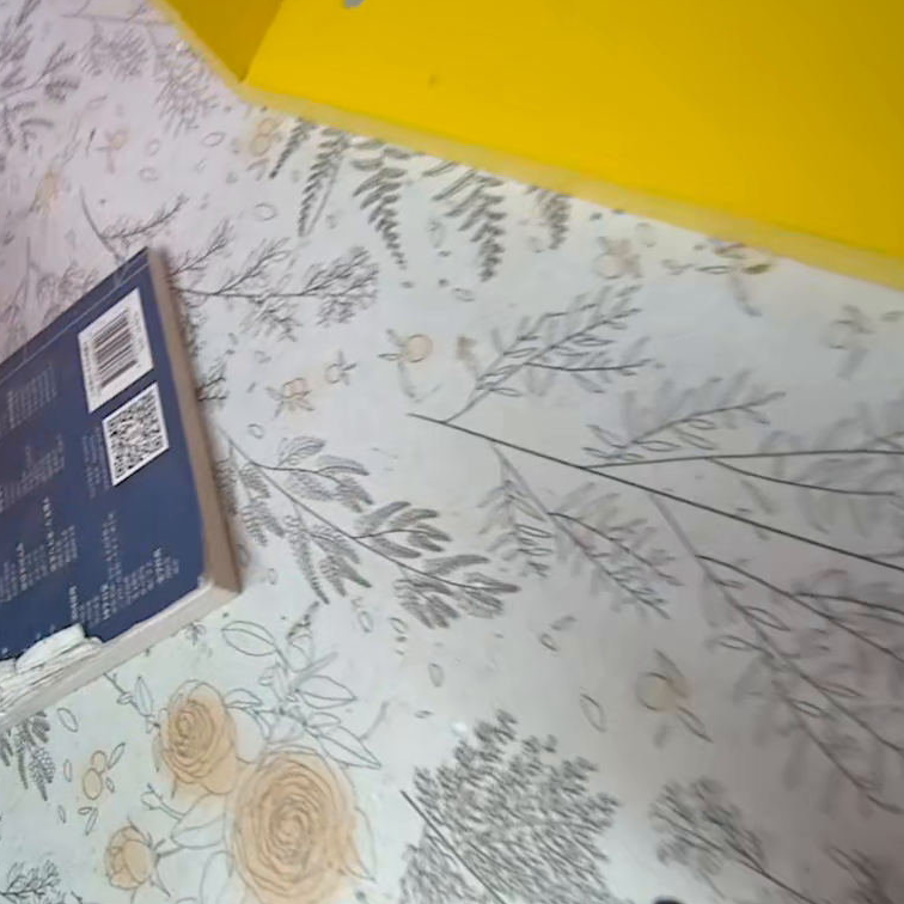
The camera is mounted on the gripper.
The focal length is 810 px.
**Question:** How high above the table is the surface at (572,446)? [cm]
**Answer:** 0.0

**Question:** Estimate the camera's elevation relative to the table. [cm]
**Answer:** 18.6

